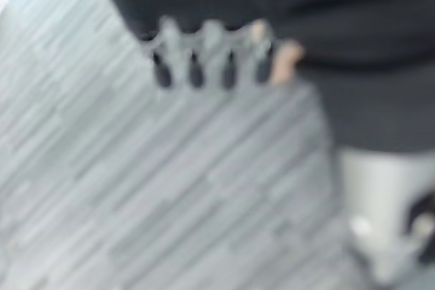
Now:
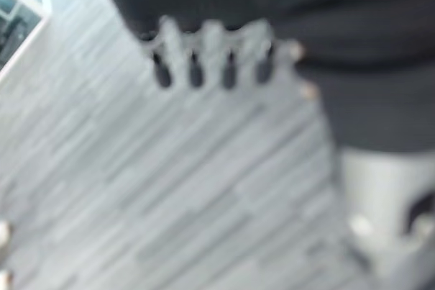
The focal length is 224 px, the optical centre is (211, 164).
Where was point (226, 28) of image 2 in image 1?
on the gripper
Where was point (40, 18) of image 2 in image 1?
out of view
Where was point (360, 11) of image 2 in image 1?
on the gripper
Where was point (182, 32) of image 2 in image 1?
on the gripper
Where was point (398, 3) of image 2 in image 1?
on the gripper
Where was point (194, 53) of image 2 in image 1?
on the gripper
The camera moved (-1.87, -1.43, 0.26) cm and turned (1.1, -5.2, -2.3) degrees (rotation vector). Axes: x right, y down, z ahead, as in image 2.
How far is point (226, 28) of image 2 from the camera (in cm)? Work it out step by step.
Same point in image 1: it moves with the camera, so can't triangulate
Estimated depth ≈ 9.9 cm
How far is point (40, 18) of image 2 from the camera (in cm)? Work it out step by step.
Same point in image 1: out of view, so can't triangulate
Estimated depth ≈ 134.8 cm
